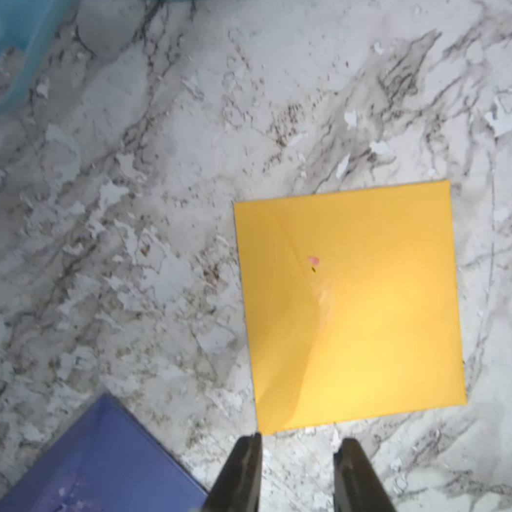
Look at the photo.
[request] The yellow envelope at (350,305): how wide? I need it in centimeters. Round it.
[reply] Close to 11 centimeters.
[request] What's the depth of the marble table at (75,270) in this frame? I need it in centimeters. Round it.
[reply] 16 centimeters or so.
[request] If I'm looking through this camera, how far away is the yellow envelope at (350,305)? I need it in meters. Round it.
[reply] Close to 0.17 meters.
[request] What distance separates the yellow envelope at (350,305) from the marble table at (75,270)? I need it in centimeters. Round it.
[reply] 14 centimeters or so.
